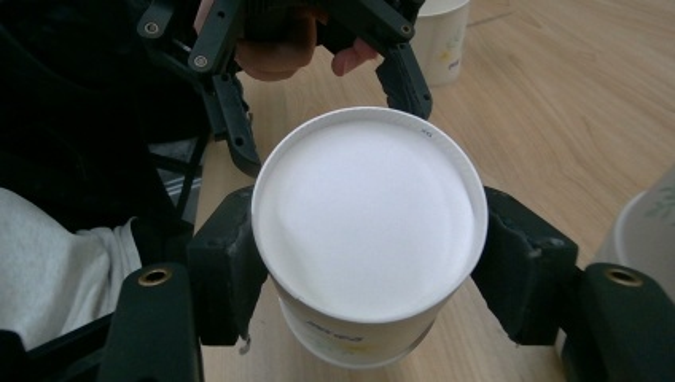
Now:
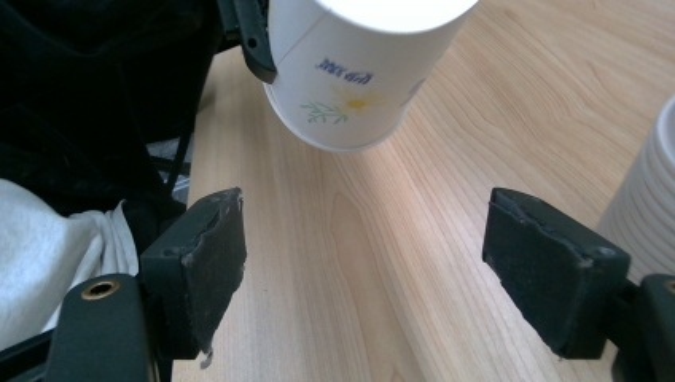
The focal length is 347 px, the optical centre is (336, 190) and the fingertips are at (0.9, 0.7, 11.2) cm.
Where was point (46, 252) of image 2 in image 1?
[51, 270]
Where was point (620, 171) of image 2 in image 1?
[601, 231]
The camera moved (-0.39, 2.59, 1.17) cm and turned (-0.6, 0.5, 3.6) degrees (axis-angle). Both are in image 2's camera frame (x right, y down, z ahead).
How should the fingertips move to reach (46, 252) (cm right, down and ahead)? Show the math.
In image 1: (51, 270)
Lens distortion: small
With the camera's turn undone = (51, 270) rotated by (0.6, -0.5, -3.6) degrees = (52, 285)
Disparity in y = 285 − 252 = 33 px
Pixels from centre = 285 − 190 = 95 px
Depth = (focal length × move down − pixels from centre × move ahead) / disparity = (347 × 2.59 − 95 × 1.17) / 33 = (898.73 − 111.15) / 33 = 787.58 / 33 = 23.9 cm
Right of the camera ≈ -20.2 cm
Down from the camera ≈ 4.3 cm
Offset = (right, down, depth) − fingertips = (-20.2, 4.3, 23.9) − (0.9, 0.7, 11.2) = (-21.1, 3.6, 12.7) cm
Between the fingers? no
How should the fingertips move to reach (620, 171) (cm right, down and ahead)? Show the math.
In image 1: (601, 231)
Lens distortion: small
With the camera's turn undone = (601, 231) rotated by (0.6, -0.5, -3.6) degrees = (598, 211)
Disparity in y = 211 − 171 = 40 px
Pixels from centre = 211 − 190 = 21 px
Depth = (focal length × move down − pixels from centre × move ahead) / disparity = (347 × 2.59 − 21 × 1.17) / 40 = (898.73 − 24.57) / 40 = 874.16 / 40 = 21.9 cm
Right of the camera ≈ 18.1 cm
Down from the camera ≈ -1.3 cm
Offset = (right, down, depth) − fingertips = (18.1, -1.3, 21.9) − (0.9, 0.7, 11.2) = (17.2, -2.0, 10.7) cm
Between the fingers? no
